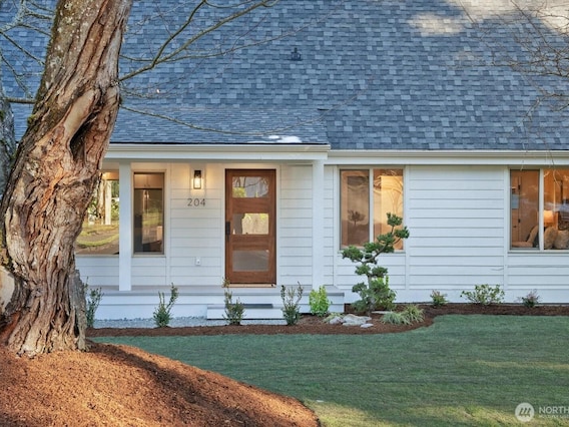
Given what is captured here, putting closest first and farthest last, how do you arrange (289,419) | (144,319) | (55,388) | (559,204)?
(55,388) < (289,419) < (144,319) < (559,204)

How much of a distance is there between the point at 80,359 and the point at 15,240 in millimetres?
896

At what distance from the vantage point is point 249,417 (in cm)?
515

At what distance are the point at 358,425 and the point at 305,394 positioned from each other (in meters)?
1.14

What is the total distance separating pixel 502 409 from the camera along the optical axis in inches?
249

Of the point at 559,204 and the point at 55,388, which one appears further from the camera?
the point at 559,204

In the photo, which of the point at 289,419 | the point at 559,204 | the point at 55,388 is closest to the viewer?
the point at 55,388

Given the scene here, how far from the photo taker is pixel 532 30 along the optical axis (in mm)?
16494

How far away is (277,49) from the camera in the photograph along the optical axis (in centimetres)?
1582

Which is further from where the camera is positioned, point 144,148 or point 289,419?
point 144,148

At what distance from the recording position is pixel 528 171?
48.6 feet

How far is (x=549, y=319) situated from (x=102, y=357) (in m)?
9.17

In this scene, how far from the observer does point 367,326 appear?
37.6 feet

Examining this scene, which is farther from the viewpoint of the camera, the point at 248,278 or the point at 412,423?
the point at 248,278

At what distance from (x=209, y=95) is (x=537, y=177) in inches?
262

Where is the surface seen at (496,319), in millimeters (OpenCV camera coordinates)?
(3513, 1752, 12494)

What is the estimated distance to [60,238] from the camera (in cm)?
469

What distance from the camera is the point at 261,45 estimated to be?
1580 cm

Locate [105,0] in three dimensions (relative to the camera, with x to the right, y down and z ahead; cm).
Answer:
(-109, -130, 461)

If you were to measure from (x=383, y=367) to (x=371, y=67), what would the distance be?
28.9 feet

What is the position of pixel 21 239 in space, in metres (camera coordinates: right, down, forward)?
(-1.58, 0.15, 4.55)

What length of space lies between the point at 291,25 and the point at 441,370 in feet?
32.6

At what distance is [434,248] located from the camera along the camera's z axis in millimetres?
14473
